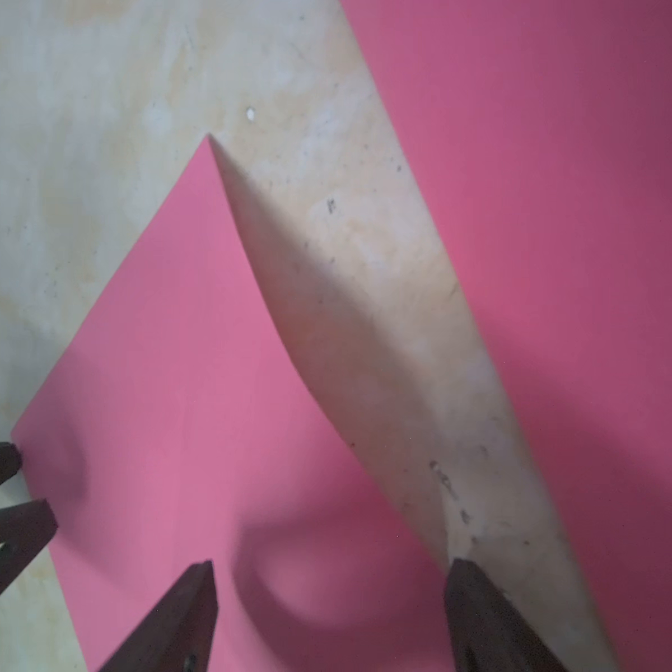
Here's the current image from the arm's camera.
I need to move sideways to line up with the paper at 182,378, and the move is 2.1 inches left.
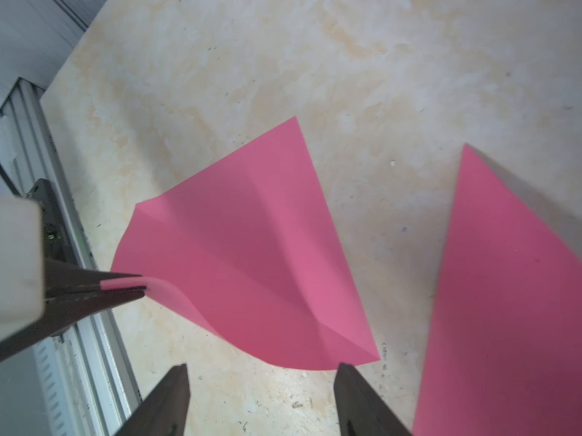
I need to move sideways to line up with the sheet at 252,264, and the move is 0.4 inches left.
